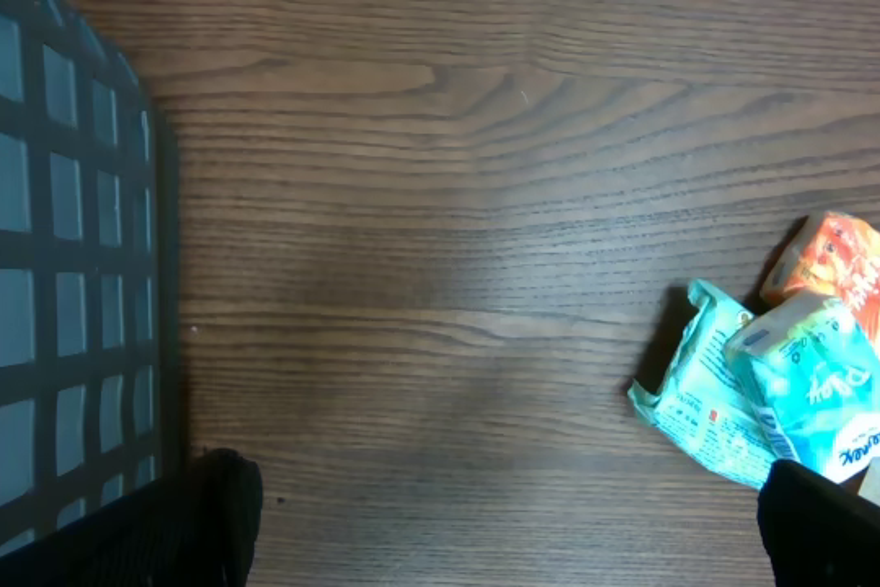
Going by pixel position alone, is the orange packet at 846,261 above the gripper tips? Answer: yes
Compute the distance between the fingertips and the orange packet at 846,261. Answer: 231 mm
